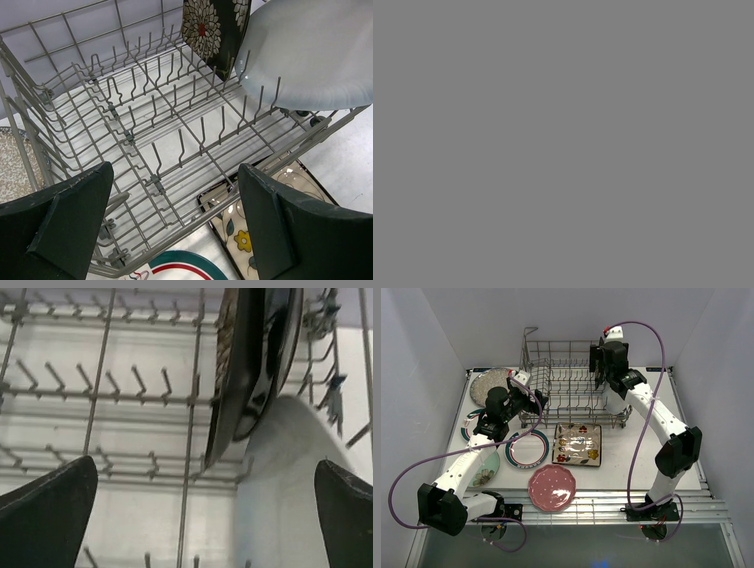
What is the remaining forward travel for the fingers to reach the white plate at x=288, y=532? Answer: 5.1 centimeters
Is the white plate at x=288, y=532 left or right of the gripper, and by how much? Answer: Right by 5.8 centimeters
